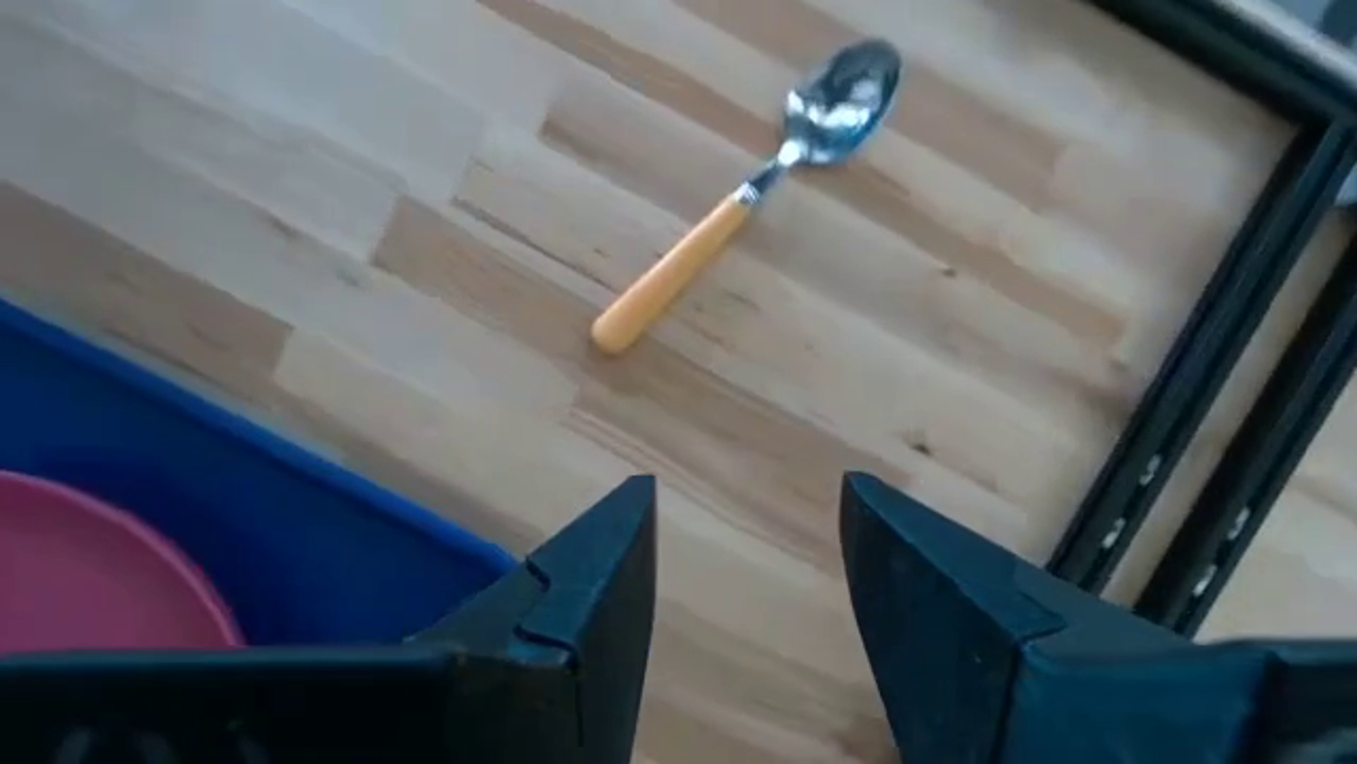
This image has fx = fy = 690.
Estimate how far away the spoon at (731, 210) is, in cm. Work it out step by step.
Actual size ≈ 19.2 cm
Edges: (597, 345), (893, 50)
Size in pixels = √((893 - 597)² + (345 - 50)²) = 418 px
Distance = focal length × actual size / size in pixels = 690 × 19.2 / 418 = 31.7 cm
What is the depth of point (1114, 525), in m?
0.346
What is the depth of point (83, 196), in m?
0.326
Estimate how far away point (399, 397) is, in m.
0.341
